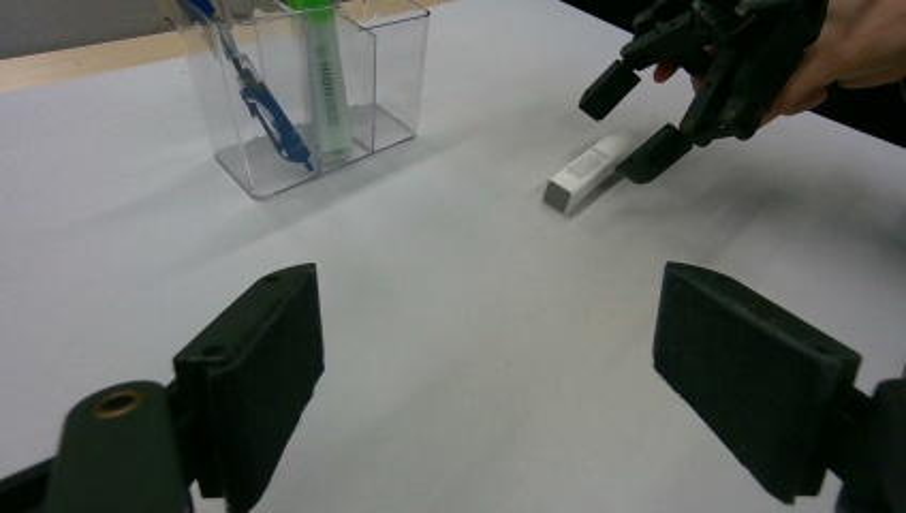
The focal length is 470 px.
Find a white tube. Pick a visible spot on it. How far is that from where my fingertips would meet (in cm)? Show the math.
Where the fingertips would meet: at (492, 287), depth ≈ 11.4 cm
White tube: at (586, 169), depth ≈ 30.2 cm
Ahead = object depth - fingertip depth = 30.2 - 11.4 = 18.8 cm
Right of the fingertips ≈ 7.7 cm
Down from the fingertips ≈ -6.4 cm
Distance = √(ahead² + right² + down²) = √(18.8² + 7.7² + (-6.4)²) = 21.3 cm
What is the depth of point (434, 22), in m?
0.488
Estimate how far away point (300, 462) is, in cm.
17.8
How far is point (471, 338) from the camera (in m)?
0.227
